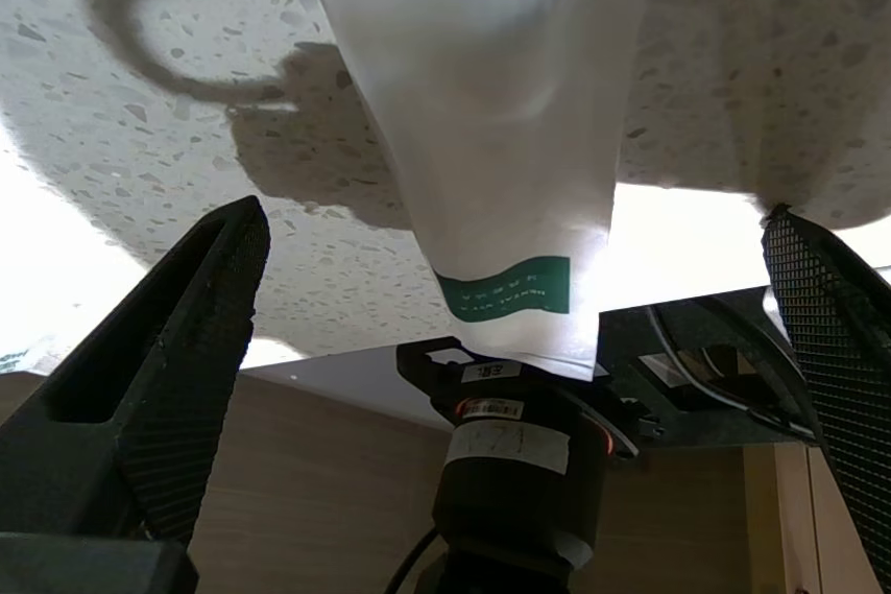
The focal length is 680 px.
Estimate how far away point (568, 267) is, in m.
0.133
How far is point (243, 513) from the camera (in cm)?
145.8
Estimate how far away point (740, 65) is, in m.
0.089
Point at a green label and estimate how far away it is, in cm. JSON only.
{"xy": [528, 288], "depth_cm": 14.2}
